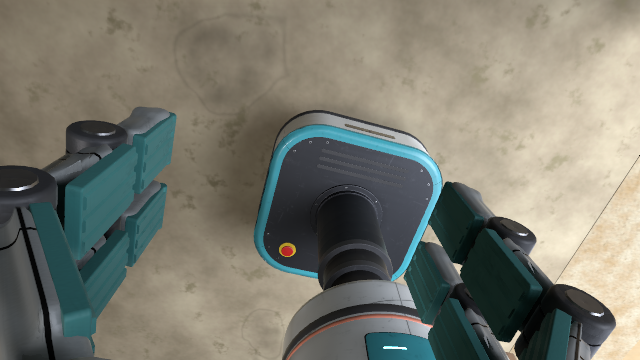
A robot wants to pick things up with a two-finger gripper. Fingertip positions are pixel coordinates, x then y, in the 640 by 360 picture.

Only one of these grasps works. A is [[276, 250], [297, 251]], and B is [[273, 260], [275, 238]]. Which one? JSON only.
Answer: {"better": "A", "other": "misses"}

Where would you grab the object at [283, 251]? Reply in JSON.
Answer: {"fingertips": [[276, 249], [297, 251]]}

